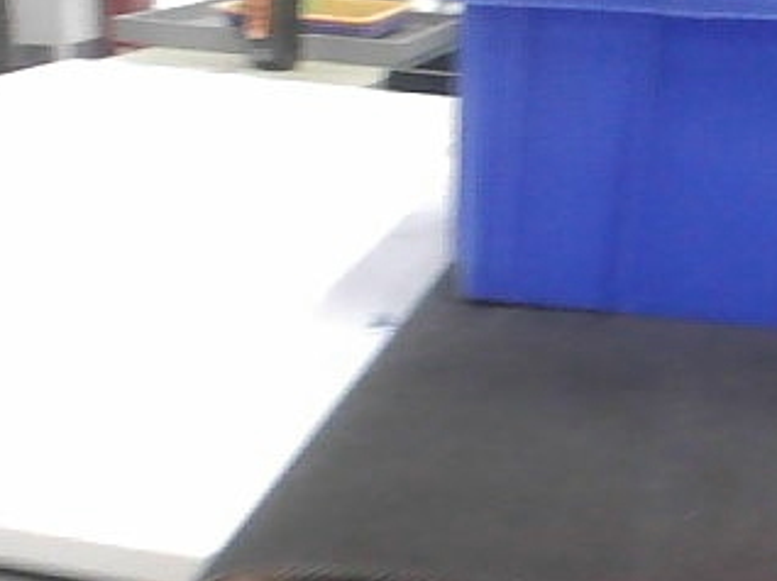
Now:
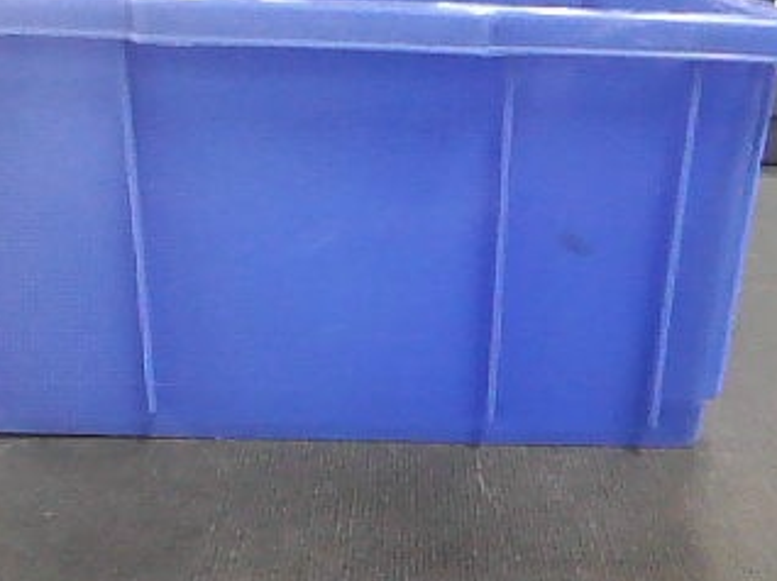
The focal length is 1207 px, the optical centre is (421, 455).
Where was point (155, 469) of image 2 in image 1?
[623, 331]
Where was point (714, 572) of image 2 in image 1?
out of view
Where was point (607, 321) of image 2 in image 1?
out of view
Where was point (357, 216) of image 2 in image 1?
out of view
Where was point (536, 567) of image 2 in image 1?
out of view
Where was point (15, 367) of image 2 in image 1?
[529, 251]
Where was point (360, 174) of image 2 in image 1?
out of view
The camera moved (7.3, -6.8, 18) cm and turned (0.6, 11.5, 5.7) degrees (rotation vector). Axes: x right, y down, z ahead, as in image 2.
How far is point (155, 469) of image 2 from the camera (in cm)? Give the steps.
Match in image 1: (623, 331)
Lens distortion: small
Without the rotation = (623, 331) rotated by (-0.6, -11.5, -5.7) degrees = (367, 338)
Shift in x = 367 − 155 = 212 px
Pixels from centre = 367 − 421 = -54 px
Depth = (focal length × move right − pixels from centre × move ahead) / shift = (1207 × 7.3 − (-54) × 18) / 212 = (8811.1 − (-972)) / 212 = 9783.1 / 212 = 46.1 cm
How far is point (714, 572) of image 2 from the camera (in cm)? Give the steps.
Match in image 1: out of view, so can't triangulate
Estimated depth ≈ 41.3 cm
